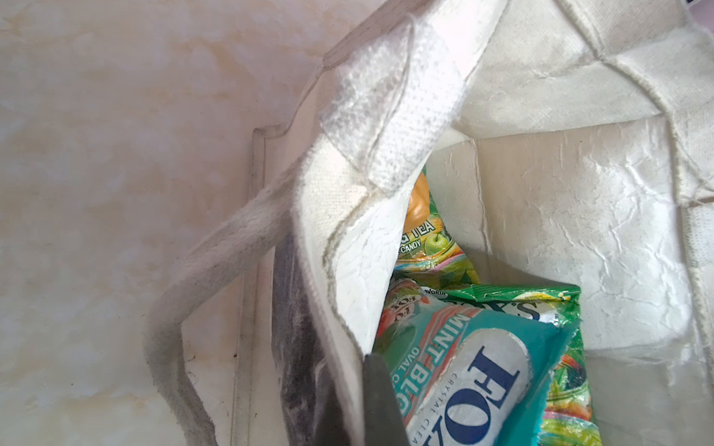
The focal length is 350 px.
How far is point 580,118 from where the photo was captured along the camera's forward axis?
197 millimetres

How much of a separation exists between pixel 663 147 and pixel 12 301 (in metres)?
0.42

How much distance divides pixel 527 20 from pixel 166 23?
13.65 inches

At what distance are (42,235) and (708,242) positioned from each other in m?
0.44

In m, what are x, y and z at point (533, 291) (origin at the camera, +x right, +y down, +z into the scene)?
(0.130, 0.045, 0.262)

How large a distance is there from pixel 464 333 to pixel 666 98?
0.473ft

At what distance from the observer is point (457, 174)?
30.7 centimetres

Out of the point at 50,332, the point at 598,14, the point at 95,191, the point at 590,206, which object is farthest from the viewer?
the point at 95,191

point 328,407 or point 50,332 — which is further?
point 50,332

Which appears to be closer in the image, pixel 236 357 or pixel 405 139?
pixel 405 139

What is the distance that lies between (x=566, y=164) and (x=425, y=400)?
164 millimetres

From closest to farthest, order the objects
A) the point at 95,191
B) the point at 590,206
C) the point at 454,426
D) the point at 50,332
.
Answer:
1. the point at 454,426
2. the point at 590,206
3. the point at 50,332
4. the point at 95,191

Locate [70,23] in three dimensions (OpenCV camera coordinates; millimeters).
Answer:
(-258, -168, 294)

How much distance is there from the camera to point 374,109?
0.08 m

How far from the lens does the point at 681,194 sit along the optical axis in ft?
0.63

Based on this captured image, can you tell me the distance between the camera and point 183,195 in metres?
0.30

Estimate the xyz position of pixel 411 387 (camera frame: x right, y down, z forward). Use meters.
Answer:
(0.027, 0.075, 0.181)

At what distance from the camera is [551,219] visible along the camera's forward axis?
0.812 ft

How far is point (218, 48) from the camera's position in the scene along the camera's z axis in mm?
349

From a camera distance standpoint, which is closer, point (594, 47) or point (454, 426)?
point (594, 47)

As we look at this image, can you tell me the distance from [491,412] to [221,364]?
213 millimetres

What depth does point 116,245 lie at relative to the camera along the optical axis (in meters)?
0.28

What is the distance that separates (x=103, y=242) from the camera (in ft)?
0.90
